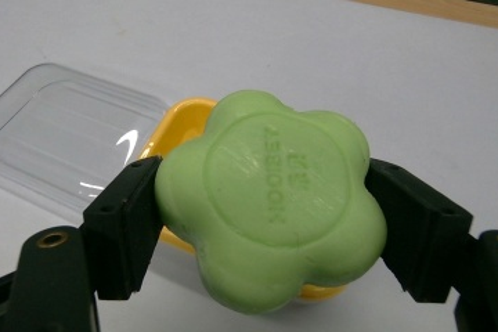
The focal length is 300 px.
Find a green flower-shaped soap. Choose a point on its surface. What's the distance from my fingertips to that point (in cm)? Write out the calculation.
Where the fingertips would meet: at (258, 183), depth ≈ 11.2 cm
Green flower-shaped soap: at (266, 201), depth ≈ 7.1 cm
Ahead = object depth - fingertip depth = 7.1 - 11.2 = -4.1 cm
Right of the fingertips ≈ -0.1 cm
Down from the fingertips ≈ 0.2 cm
Straight-line distance = sqrt(ahead^2 + right^2 + down^2) = sqrt((-4.1)^2 + (-0.1)^2 + 0.2^2) = 4.1 cm
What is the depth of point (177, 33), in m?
0.289
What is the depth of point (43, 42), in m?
0.287
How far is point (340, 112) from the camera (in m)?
0.237
